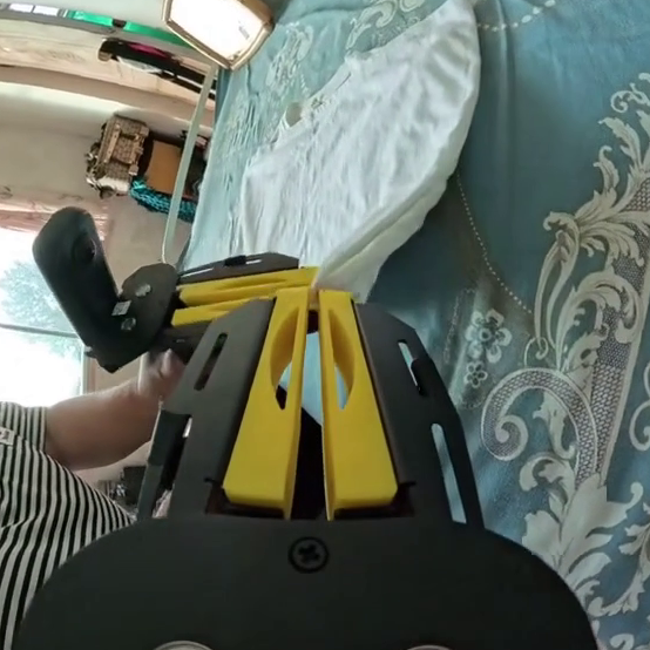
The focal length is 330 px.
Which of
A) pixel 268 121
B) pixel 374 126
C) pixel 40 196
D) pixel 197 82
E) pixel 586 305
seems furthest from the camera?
pixel 40 196

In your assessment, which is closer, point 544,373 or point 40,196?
point 544,373

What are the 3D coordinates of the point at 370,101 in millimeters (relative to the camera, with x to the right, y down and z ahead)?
(65, -303, 383)

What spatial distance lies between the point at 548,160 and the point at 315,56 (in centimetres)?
58.3

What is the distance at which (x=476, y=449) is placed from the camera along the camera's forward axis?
23.5 centimetres

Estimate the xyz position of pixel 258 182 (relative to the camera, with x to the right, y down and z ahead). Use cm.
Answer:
(-14.3, -30.9, 66.1)

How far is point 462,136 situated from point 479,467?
11.39 inches

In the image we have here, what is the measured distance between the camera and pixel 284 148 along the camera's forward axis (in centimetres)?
58.5

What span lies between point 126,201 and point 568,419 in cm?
373.3

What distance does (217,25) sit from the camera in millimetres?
827

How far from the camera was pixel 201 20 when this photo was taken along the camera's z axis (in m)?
0.81

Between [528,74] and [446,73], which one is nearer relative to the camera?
[528,74]

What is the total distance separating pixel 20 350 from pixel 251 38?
420.1cm

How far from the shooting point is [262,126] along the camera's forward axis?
0.75 metres

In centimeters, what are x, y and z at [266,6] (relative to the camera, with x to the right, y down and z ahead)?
(-17.5, -101.1, 72.8)

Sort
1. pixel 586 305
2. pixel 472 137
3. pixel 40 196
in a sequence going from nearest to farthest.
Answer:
pixel 586 305 → pixel 472 137 → pixel 40 196

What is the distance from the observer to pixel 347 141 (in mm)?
421

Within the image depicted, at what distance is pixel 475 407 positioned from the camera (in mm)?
244

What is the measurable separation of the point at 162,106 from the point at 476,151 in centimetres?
256.7

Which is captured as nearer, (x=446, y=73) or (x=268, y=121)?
(x=446, y=73)

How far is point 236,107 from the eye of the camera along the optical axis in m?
0.99

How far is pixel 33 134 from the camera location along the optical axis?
2.10m

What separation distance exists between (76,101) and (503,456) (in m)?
3.07
